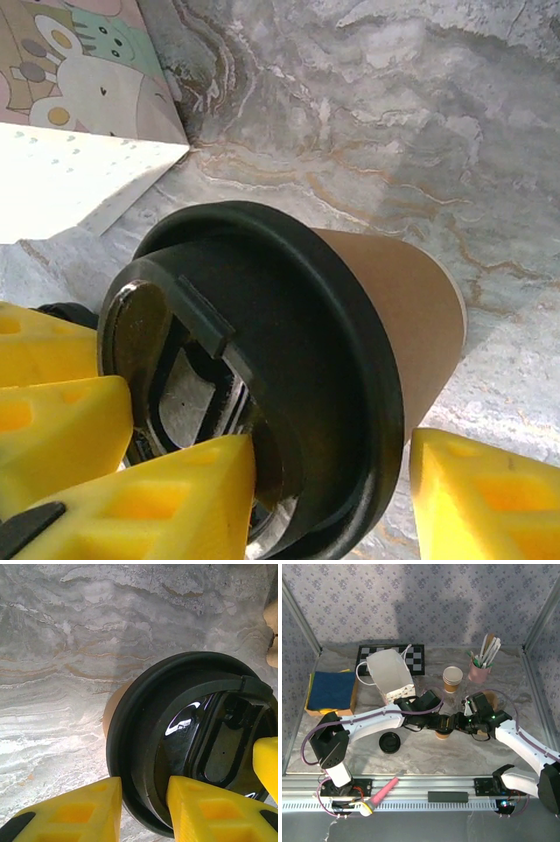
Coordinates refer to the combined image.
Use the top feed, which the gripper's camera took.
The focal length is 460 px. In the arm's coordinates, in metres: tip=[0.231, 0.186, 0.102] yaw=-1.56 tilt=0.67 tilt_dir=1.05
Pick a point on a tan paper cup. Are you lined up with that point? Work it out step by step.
Tan paper cup: pixel (403, 305)
Spot straight below the gripper: (333, 452)
Offset right in the picture ≈ 0.001 m
Offset up in the picture ≈ 0.026 m
Picture right, in the arm's axes = (cos(yaw), sin(yaw)) = (cos(-1.56), sin(-1.56)) = (0.011, -1.000)
Picture up, in the arm's axes = (-sin(yaw), cos(yaw)) = (1.000, 0.011)
Move = offset right · picture right + offset up · picture up = 0.001 · (0.011, -1.000) + 0.026 · (1.000, 0.011) = (0.026, -0.001) m
Target = tip + move = (0.231, 0.186) + (0.026, -0.001) = (0.257, 0.185) m
Distance to move = √(0.026² + (-0.001)²) = 0.026 m
Lined up (within 0.02 m)? 0.026 ≥ 0.02, so no
